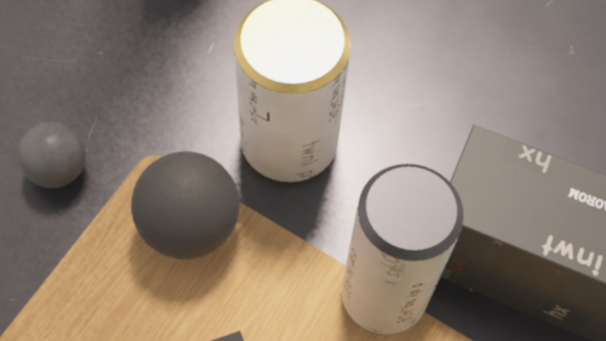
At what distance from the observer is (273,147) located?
1.910 ft

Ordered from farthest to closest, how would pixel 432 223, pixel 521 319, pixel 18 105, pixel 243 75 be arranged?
1. pixel 18 105
2. pixel 521 319
3. pixel 243 75
4. pixel 432 223

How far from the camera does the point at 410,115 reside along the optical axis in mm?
652

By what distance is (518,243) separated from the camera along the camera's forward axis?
20.60 inches

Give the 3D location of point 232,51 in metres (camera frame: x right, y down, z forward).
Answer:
(-0.050, -0.084, 0.672)

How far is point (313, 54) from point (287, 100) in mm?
29

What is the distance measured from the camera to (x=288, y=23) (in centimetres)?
53.6

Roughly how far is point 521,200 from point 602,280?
60mm

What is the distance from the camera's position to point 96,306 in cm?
58.5

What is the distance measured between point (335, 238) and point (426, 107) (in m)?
0.117

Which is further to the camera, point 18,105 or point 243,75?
point 18,105

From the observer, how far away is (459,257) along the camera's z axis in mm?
564

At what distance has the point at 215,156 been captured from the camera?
63.5cm

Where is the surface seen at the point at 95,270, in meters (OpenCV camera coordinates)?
(-0.131, 0.063, 0.596)

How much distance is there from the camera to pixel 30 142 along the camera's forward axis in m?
0.590

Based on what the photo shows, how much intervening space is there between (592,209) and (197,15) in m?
0.312

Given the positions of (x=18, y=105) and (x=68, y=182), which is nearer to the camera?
(x=68, y=182)
